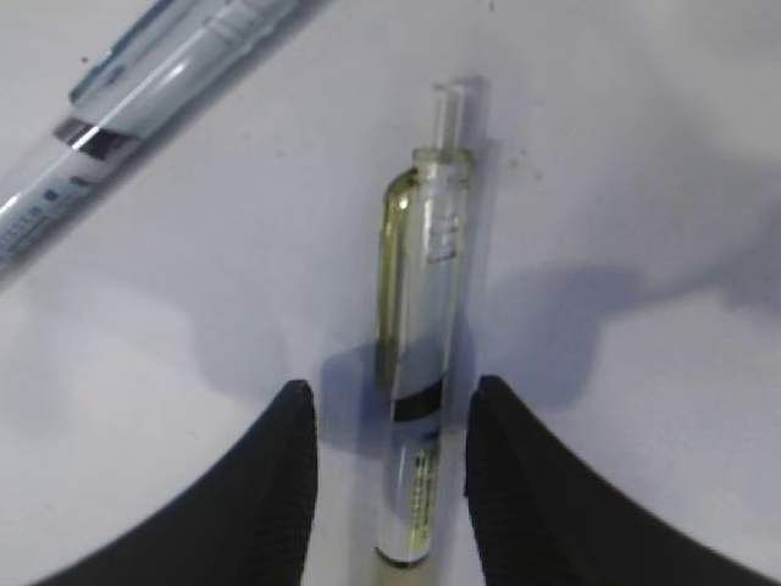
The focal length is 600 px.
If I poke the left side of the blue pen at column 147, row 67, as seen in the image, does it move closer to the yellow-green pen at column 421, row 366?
yes
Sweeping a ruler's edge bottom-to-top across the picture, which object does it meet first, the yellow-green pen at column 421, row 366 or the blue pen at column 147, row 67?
the yellow-green pen
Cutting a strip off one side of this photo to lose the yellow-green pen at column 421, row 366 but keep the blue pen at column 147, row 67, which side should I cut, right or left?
right
